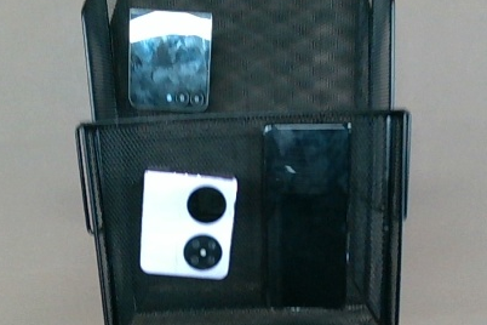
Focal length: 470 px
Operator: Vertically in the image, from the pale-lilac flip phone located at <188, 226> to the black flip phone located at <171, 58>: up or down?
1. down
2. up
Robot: 2
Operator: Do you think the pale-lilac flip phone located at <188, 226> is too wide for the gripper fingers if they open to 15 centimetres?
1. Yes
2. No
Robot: 2
